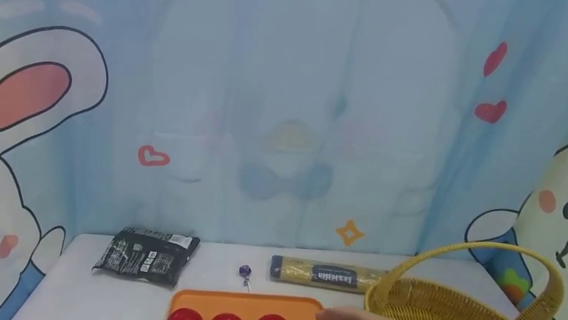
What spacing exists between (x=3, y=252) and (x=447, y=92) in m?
0.848

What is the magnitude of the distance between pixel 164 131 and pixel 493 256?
869 mm

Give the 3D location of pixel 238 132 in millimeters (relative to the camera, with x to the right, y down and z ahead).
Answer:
(-95, -62, 733)

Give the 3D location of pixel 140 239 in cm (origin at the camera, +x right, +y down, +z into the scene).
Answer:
(-33.2, 20.3, 77.6)

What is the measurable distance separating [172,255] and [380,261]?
48.8cm

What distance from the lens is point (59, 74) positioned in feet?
2.077

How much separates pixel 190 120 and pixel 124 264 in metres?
0.371

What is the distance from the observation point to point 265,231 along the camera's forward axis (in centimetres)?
87.1

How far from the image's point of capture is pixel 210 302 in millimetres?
659

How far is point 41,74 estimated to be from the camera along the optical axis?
0.604m

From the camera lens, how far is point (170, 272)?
0.716m

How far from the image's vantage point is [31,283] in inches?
24.92

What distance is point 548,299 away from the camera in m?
0.577

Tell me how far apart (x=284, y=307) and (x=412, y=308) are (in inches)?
10.29

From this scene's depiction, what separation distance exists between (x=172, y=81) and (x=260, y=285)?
0.500 m

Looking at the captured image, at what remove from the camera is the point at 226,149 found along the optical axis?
0.752 metres

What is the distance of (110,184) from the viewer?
0.767 metres

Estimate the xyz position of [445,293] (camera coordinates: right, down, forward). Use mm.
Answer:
(309, 290, 717)
